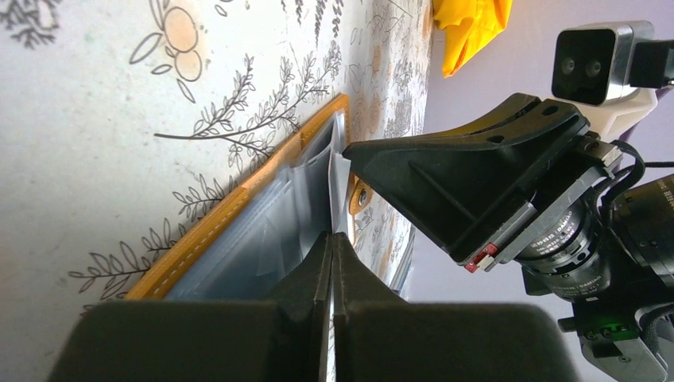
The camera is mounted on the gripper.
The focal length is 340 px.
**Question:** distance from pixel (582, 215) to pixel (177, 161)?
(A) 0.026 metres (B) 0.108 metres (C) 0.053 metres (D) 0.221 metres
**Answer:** D

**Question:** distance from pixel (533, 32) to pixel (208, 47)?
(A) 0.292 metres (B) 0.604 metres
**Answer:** B

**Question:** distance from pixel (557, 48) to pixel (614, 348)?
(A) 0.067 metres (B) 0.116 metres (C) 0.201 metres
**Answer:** C

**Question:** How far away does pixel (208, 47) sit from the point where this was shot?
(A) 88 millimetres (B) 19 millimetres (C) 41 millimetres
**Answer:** A

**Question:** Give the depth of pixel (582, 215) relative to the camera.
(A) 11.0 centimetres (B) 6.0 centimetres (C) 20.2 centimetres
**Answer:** C

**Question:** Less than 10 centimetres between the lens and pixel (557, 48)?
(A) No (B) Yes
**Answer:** A

